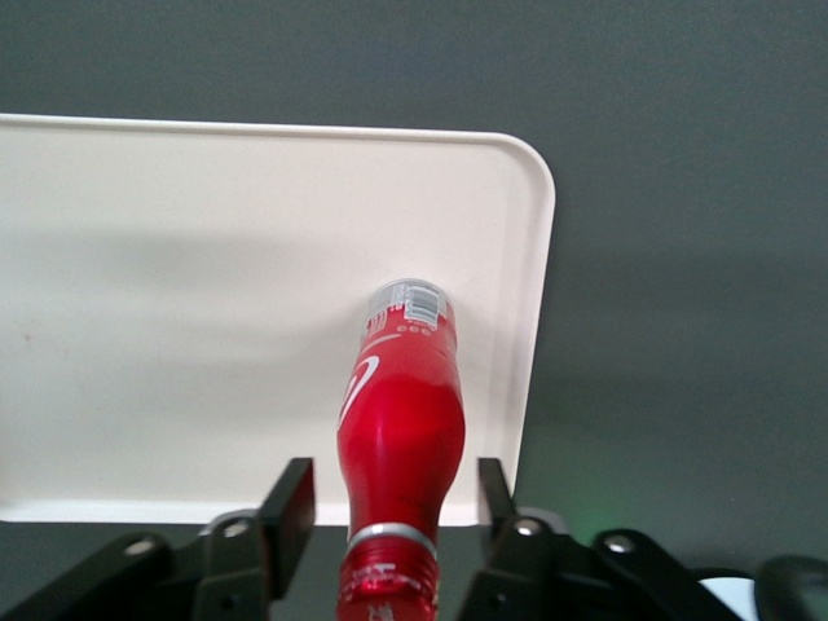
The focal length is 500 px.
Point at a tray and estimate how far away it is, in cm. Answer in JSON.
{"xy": [194, 268], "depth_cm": 28.2}
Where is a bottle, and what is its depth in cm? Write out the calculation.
Pixel: (401, 436)
Edges: (339, 449), (461, 450)
Apparent size = √((461 - 339)² + (450 - 449)²) = 122 px
Actual size ≈ 4.0 cm
Distance = focal length × actual size / apparent size = 500 × 4.0 / 122 = 16.4 cm
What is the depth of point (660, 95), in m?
0.248
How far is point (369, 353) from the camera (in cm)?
20.2
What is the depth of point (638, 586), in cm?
8.6
